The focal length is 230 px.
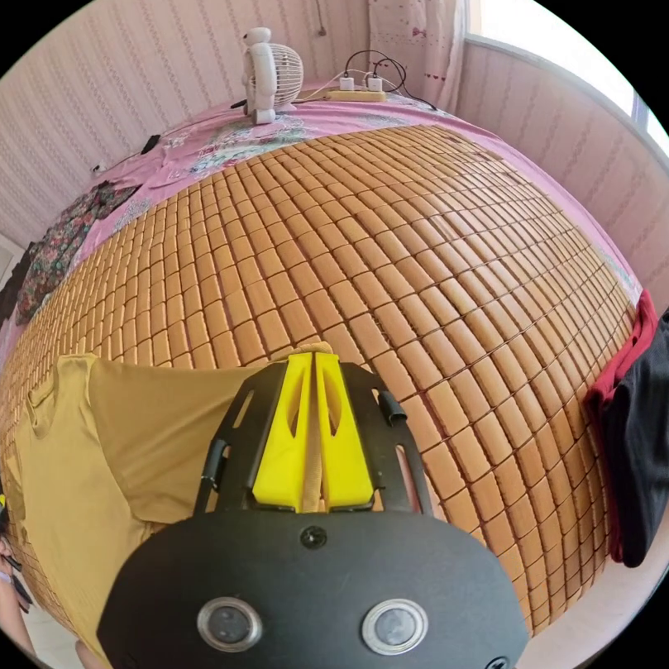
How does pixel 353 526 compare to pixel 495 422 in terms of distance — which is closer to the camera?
pixel 353 526

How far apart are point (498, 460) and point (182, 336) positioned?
0.280m

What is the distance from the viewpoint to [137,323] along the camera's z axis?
196 millimetres

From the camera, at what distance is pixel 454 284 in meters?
0.192

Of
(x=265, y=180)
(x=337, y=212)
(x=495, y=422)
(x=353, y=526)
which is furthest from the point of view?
(x=265, y=180)

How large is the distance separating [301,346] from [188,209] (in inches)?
11.63

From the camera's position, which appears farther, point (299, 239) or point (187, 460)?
point (299, 239)

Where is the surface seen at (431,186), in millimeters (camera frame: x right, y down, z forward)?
(128, -191, 258)

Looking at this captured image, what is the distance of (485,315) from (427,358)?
0.236ft

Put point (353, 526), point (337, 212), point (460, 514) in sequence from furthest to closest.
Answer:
point (337, 212), point (460, 514), point (353, 526)

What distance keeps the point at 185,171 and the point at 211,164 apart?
66 mm

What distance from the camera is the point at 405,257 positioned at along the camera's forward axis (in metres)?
0.207

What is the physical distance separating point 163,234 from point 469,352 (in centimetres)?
39.2

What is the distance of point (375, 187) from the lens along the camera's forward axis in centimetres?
25.6

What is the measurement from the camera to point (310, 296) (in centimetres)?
19.3

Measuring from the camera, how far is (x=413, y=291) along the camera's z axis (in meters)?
0.190

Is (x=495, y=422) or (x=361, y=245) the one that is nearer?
(x=495, y=422)

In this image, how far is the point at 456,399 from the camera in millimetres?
151

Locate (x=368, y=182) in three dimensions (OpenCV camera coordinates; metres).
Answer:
(0.046, -0.192, 0.261)

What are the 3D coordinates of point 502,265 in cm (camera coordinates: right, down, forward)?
(17.2, -7.2, 20.1)

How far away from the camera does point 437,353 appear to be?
16.6 centimetres

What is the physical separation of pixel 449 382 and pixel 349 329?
8.5 cm

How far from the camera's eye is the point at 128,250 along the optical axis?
259mm
